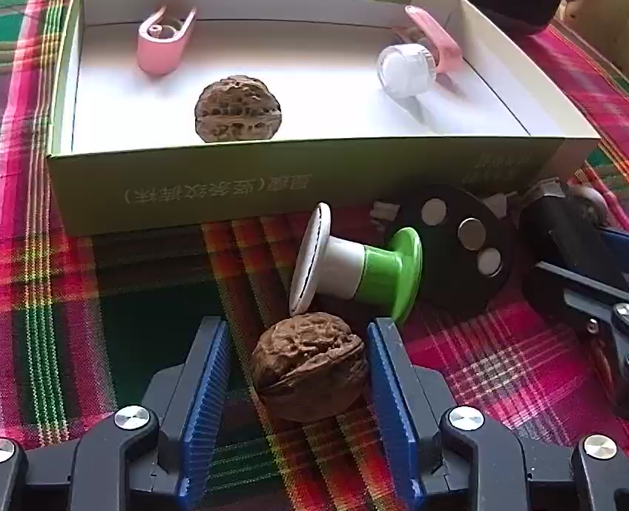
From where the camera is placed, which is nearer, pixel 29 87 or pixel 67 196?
pixel 67 196

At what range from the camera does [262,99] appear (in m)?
0.154

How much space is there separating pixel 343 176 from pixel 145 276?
73mm

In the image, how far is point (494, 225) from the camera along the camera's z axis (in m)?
0.154

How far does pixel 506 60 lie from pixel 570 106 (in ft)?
0.181

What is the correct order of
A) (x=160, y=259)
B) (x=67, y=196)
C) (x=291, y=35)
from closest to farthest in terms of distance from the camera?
(x=67, y=196) → (x=160, y=259) → (x=291, y=35)

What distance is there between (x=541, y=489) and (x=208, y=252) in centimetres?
11.7

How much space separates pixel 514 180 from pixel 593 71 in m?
0.286

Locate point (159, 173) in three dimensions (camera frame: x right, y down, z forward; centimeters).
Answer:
(-4.3, -2.3, 12.1)

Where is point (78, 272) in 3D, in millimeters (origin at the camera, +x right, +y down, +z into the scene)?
(-73, 6, 129)

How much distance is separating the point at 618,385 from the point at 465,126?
0.521ft

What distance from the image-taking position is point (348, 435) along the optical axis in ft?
0.402

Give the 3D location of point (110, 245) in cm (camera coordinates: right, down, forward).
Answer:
(-6.5, -0.2, 13.7)

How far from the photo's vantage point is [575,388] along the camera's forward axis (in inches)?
5.86

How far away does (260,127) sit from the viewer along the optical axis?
0.157 meters

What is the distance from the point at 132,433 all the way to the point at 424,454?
0.052m

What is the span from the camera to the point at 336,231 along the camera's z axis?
0.531ft

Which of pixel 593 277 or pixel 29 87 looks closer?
pixel 593 277

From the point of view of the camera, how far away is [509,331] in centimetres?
15.8

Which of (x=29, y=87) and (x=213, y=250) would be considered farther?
(x=29, y=87)

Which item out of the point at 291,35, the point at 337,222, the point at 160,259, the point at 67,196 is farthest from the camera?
the point at 291,35

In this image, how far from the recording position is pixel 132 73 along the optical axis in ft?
0.610

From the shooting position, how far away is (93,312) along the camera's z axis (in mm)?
124
